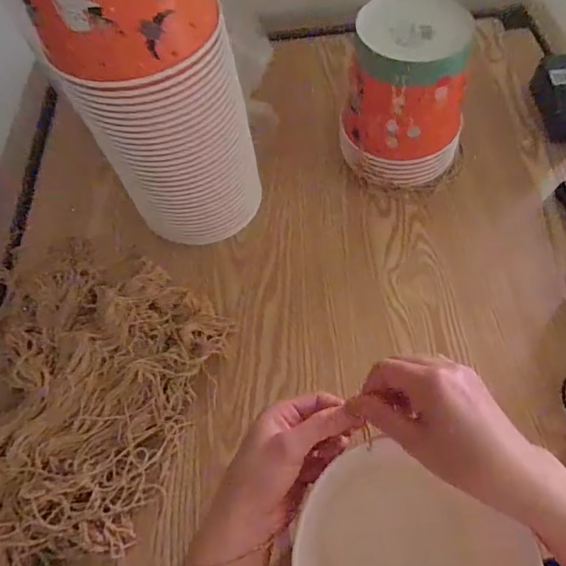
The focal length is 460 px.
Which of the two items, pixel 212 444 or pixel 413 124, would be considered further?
pixel 413 124

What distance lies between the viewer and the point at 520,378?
1.585 feet

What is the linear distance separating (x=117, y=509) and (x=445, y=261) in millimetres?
445

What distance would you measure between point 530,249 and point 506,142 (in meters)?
0.187

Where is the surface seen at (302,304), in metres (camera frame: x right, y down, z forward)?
(0.025, 0.026, 0.551)

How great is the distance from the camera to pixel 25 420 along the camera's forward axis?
0.451m

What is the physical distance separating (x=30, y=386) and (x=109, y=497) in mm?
132

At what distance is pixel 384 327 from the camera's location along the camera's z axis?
523 millimetres

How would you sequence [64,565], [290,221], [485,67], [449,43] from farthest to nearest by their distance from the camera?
[485,67], [290,221], [449,43], [64,565]

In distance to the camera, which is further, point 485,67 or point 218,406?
point 485,67

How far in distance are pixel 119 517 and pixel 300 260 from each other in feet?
1.096

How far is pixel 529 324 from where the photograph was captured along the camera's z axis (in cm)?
50.9

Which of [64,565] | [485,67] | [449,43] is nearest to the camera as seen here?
[64,565]

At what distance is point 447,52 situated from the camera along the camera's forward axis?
48.4 centimetres

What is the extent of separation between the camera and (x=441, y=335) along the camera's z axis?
510 mm

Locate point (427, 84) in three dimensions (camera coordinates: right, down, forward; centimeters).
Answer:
(16.2, -22.2, 50.0)

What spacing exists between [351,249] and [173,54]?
30.2 centimetres

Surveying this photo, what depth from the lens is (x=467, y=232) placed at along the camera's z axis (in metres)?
0.577

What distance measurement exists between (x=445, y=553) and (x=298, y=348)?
0.796 feet

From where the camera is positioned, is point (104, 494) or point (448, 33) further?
point (448, 33)

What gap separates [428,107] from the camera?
0.523 m

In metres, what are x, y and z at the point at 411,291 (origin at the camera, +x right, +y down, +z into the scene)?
(0.154, 0.011, 0.541)

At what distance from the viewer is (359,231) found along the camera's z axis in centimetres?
59.4
